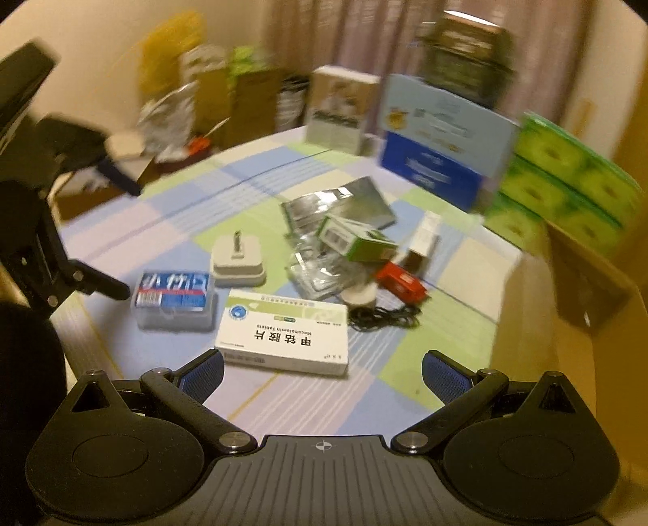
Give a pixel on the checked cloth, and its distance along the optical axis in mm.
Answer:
[169, 210], 424 mm

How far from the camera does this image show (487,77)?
0.398m

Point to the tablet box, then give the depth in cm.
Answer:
(283, 335), 27.2 cm

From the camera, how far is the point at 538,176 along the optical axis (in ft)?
1.380

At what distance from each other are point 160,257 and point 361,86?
51.5cm

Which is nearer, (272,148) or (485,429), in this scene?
(485,429)

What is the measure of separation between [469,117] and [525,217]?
21.6cm

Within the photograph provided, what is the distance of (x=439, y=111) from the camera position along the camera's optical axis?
0.491 metres

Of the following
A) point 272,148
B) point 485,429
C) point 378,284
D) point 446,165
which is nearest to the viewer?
point 485,429

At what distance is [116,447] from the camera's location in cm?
4.5

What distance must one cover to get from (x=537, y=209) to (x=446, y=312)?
1.020 ft

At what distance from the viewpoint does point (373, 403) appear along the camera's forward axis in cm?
25.9

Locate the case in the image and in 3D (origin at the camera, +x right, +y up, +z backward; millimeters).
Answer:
[174,300], at (-144, -19, -272)

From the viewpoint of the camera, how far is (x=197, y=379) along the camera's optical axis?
9.5 cm

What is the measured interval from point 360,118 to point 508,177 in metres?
0.333

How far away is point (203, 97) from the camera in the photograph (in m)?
1.078

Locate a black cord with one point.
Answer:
(380, 318)

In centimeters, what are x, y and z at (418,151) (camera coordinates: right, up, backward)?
(20.0, 26.6, -56.7)

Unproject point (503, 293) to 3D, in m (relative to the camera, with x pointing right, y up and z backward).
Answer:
(0.274, -0.020, -0.402)

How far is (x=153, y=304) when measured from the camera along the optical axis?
0.865 feet

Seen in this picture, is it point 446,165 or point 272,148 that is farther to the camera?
point 272,148
